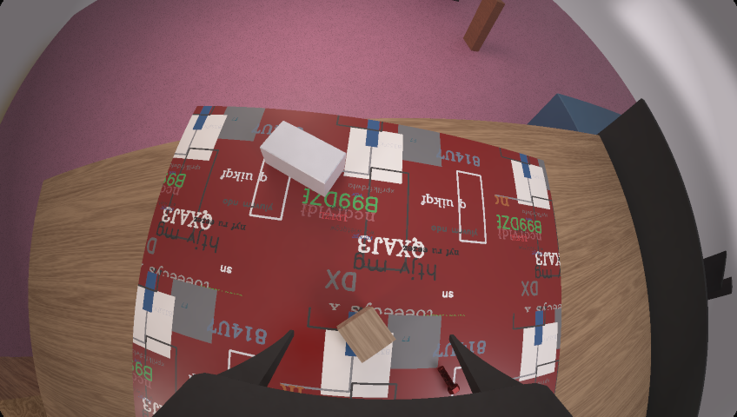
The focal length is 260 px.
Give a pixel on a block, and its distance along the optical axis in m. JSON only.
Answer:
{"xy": [366, 333], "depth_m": 0.166}

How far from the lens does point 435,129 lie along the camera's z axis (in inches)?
10.71

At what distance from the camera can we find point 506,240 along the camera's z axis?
23.9 cm

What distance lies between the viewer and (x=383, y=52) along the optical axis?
52.19 inches

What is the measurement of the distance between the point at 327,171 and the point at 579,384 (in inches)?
14.85

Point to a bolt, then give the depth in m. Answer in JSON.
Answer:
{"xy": [448, 381], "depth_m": 0.179}

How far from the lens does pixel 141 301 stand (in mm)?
165

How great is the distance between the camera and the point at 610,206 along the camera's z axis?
29.1 centimetres

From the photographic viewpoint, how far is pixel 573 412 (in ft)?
0.583

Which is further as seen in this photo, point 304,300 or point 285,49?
point 285,49

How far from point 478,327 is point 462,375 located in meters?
0.047

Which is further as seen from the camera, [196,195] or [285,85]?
[285,85]

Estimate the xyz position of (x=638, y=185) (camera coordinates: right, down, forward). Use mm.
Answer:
(484, -41, 289)

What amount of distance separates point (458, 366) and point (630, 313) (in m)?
0.329

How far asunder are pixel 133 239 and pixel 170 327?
0.314 ft

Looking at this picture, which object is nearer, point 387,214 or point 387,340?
point 387,340

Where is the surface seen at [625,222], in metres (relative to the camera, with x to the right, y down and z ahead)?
(0.431, 0.024, 0.288)

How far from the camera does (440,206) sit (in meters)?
0.240

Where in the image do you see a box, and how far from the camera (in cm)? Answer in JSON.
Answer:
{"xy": [303, 157], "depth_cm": 20.5}

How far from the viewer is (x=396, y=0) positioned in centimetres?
162.7
